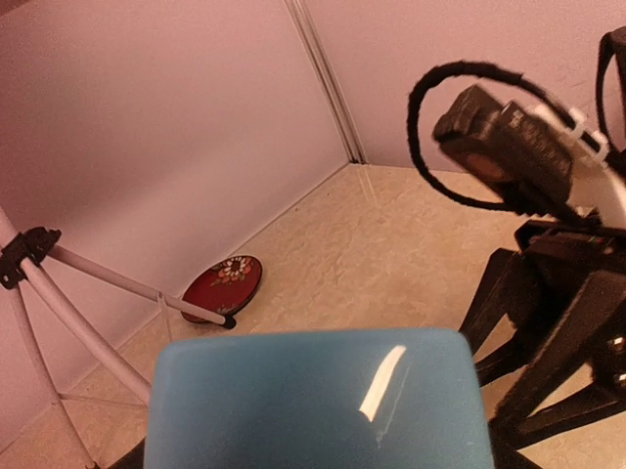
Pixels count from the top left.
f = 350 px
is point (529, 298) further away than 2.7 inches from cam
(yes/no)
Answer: Yes.
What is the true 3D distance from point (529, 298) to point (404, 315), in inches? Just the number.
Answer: 10.0
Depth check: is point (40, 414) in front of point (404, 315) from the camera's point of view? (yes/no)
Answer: No.
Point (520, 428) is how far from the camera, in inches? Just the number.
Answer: 3.4
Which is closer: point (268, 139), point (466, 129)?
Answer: point (466, 129)
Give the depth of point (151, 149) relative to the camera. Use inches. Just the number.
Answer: 22.1
